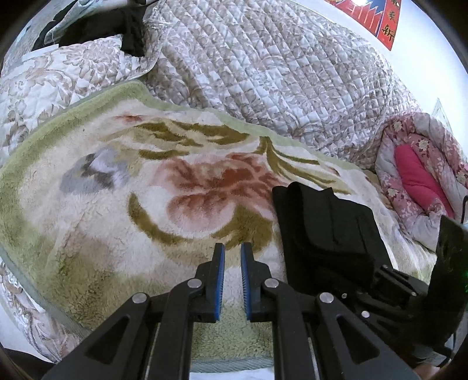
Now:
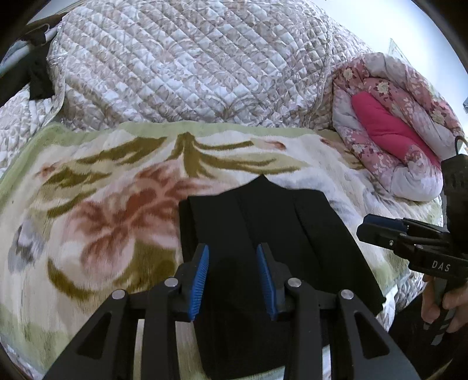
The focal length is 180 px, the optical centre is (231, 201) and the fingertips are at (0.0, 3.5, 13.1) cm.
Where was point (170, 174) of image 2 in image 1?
[260, 165]
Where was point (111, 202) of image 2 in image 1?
[203, 169]
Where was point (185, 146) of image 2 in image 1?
[267, 148]
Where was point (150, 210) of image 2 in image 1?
[249, 186]
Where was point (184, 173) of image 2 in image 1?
[269, 168]
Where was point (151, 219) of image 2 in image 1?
[252, 192]
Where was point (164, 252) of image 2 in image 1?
[263, 221]
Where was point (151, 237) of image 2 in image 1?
[254, 206]
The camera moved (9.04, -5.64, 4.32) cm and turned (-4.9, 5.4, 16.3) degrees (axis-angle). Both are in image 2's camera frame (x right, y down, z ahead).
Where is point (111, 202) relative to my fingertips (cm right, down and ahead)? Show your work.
In image 1: (203, 169)
Lens distortion: too large to triangulate
Depth by eye: about 21.7 cm
Right of the camera: about -17.3 cm
Down from the camera: about 0.2 cm
Offset = (right, down, depth) - fingertips = (-17.3, 0.2, 21.7) - (0.0, 3.5, 13.1) = (-17.3, -3.3, 8.6) cm
Between the fingers? no
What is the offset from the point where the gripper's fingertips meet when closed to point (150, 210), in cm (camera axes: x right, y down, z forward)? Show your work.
In image 1: (249, 186)
Lens distortion: too large to triangulate
Depth by eye: about 20.3 cm
Right of the camera: about -9.8 cm
Down from the camera: about 1.2 cm
Offset = (right, down, depth) - fingertips = (-9.8, 1.2, 20.3) - (0.0, 3.5, 13.1) = (-9.8, -2.3, 7.2) cm
Between the fingers? no
